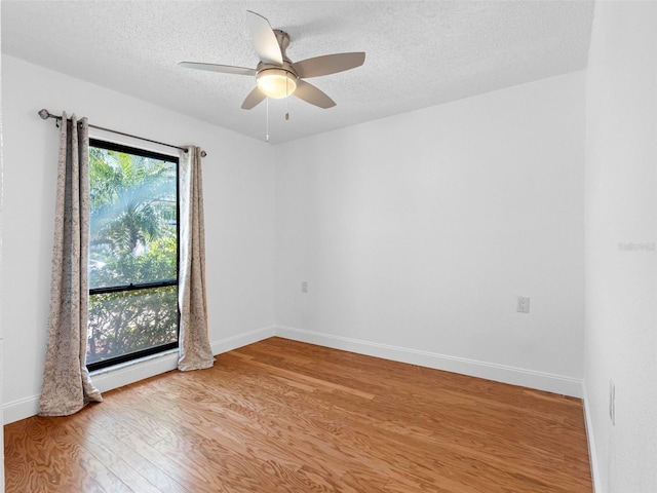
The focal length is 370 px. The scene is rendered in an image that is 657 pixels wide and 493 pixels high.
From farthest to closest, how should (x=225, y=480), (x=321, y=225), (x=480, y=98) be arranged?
1. (x=321, y=225)
2. (x=480, y=98)
3. (x=225, y=480)

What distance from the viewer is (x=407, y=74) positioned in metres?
2.82

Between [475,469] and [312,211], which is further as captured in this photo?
[312,211]

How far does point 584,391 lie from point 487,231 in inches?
54.8

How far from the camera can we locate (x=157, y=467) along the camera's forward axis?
6.78 feet

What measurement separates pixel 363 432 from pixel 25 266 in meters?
2.65

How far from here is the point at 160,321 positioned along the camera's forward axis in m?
3.59

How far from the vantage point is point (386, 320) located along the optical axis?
3793mm

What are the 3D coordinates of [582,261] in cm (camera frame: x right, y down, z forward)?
(195, 11, 282)

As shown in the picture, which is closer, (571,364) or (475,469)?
(475,469)

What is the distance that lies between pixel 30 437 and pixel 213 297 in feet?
6.10

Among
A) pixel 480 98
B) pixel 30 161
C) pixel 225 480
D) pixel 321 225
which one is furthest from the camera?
pixel 321 225

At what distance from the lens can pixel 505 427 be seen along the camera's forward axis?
2.44 metres

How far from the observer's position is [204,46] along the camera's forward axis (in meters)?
2.42

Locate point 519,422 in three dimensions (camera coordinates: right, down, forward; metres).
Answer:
(1.30, 1.19, 2.49)

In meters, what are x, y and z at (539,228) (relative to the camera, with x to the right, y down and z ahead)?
(1.71, -0.15, 2.98)

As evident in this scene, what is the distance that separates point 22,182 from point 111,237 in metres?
0.75

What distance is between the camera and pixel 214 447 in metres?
2.25

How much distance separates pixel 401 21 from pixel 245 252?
294 centimetres

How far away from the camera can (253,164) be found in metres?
4.43

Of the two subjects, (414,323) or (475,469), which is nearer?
(475,469)

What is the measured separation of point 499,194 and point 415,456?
2.17 m

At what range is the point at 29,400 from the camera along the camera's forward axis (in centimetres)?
263
